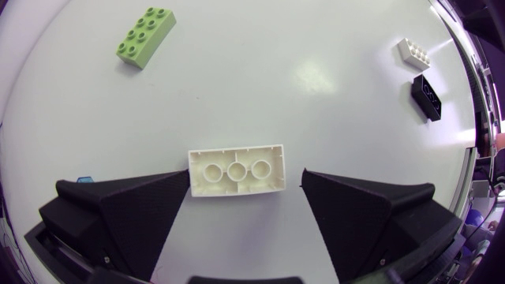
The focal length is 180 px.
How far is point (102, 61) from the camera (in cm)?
14.8
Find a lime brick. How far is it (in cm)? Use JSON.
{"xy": [137, 47], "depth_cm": 13.0}
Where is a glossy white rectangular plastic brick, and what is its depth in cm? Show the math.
Position in the image: (242, 170)
Edge pixels: (235, 147), (238, 194)
Size in the image = √((238 − 235)² + (194 − 147)²) = 47 px
Actual size ≈ 3.1 cm
Depth = focal length × actual size / size in the image = 180 × 3.1 / 47 = 11.9 cm
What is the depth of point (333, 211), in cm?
6.8
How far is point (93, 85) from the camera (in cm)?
14.3
